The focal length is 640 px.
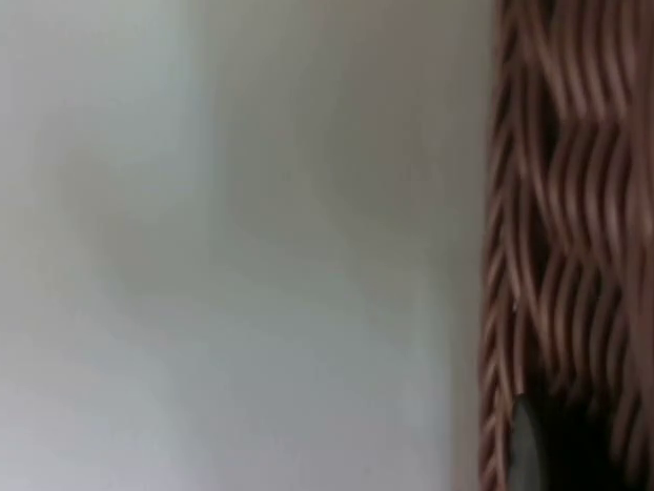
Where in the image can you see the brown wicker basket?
(570, 258)

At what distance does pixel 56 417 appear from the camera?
0.457ft

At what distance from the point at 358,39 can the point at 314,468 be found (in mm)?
105

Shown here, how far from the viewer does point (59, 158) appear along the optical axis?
5.04 inches

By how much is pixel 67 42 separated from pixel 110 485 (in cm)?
9.5

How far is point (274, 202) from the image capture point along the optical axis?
14.6 cm

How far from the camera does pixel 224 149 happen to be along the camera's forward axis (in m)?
0.139

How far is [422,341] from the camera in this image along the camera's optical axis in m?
0.167

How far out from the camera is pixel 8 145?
125 millimetres

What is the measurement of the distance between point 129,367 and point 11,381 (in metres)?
0.023

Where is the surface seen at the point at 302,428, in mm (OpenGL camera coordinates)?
(-6, -46, -161)

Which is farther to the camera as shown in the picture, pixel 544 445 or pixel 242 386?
pixel 242 386

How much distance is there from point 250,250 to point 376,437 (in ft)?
0.204

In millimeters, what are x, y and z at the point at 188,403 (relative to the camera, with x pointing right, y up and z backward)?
(-32, -36, -149)

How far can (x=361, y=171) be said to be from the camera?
0.151 meters

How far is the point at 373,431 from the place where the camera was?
6.62 inches

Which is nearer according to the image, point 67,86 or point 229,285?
point 67,86
